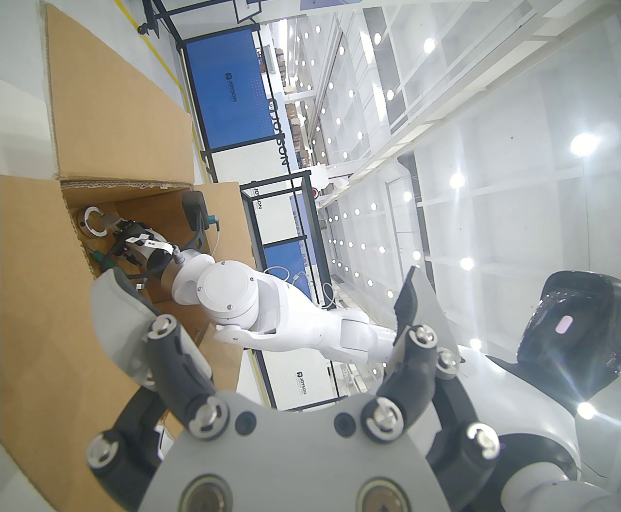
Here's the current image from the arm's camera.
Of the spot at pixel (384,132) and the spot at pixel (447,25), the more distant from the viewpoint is the spot at pixel (384,132).
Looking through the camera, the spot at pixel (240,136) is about 9.8 feet away.
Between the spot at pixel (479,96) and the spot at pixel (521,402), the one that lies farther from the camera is the spot at pixel (479,96).
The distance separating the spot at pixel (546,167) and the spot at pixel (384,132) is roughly 8.9 feet.
